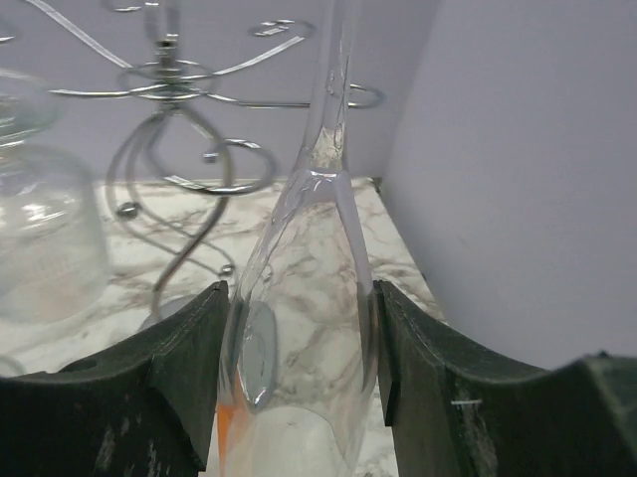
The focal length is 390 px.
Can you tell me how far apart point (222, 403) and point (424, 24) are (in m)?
0.632

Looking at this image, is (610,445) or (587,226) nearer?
(610,445)

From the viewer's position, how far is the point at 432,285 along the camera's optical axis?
2.137 feet

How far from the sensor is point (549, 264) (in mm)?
432

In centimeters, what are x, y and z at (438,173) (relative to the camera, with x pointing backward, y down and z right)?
(-63.3, -11.1, 19.0)

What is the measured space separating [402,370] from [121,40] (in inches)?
23.18

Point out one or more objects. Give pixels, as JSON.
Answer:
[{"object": "clear wine glass", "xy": [309, 229]}]

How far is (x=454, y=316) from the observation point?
23.52 inches

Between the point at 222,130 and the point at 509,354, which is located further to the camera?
the point at 222,130

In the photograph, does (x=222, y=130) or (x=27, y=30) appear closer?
(x=27, y=30)

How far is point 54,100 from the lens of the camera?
0.549m

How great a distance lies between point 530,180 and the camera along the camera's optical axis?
45.4 cm

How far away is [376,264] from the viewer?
599 mm

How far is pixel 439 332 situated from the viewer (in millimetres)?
94

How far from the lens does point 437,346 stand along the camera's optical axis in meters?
0.085

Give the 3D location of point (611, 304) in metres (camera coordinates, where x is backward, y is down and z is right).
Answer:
(-0.367, 0.060, 0.276)

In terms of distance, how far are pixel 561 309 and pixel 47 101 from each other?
718mm

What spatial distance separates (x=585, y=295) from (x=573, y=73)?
0.229 meters
